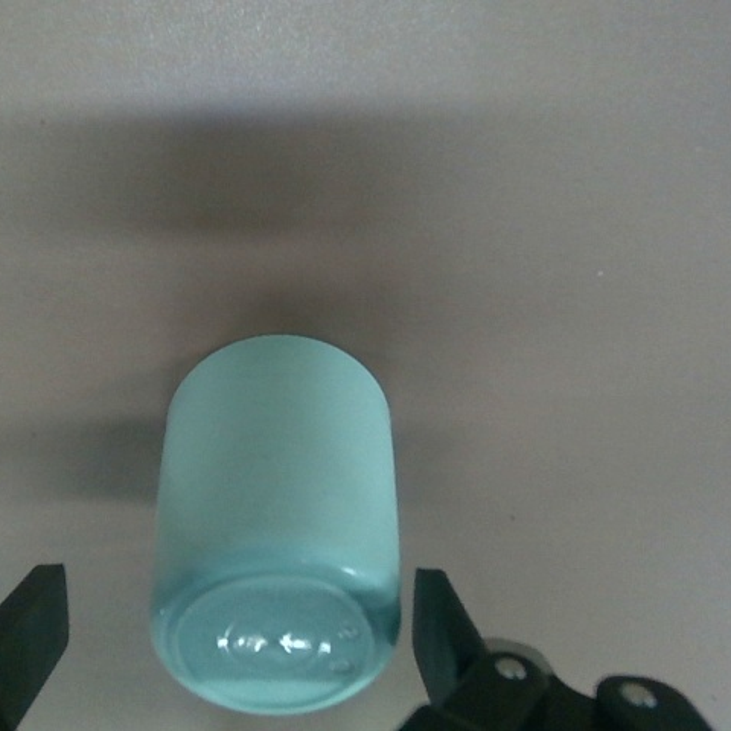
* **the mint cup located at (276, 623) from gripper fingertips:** 42 mm
